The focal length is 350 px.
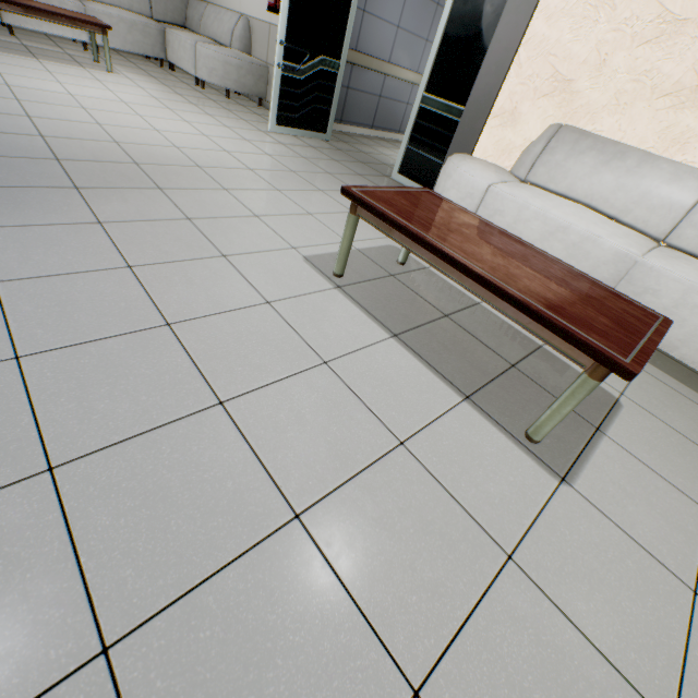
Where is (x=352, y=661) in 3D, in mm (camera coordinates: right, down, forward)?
(9, 754, 842)

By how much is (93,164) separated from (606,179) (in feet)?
13.0

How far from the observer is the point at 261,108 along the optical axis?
5988 millimetres

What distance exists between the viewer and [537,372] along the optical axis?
6.61ft

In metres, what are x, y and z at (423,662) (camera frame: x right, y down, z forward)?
(0.19, 0.79, 0.88)

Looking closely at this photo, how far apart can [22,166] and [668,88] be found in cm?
458

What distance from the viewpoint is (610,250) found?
7.87 feet

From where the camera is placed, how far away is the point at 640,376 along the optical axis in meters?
2.30

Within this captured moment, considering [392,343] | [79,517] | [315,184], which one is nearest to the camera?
[79,517]

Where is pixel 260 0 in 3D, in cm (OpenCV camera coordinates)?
(-141, -553, 554)

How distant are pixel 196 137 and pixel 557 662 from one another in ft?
15.5

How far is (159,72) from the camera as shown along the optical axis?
19.9 ft

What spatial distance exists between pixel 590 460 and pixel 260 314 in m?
1.69

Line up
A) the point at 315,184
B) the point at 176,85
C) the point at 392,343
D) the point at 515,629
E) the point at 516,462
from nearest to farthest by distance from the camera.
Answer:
the point at 515,629 < the point at 516,462 < the point at 392,343 < the point at 315,184 < the point at 176,85

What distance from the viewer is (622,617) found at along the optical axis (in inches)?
42.8

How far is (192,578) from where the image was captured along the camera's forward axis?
881 millimetres

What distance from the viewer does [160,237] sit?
6.73 ft

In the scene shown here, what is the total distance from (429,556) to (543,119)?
383cm

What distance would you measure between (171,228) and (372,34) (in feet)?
18.9

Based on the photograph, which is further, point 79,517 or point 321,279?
point 321,279

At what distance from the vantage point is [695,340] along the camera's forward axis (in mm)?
2205

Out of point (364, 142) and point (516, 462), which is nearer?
point (516, 462)

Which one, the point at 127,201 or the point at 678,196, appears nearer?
the point at 127,201
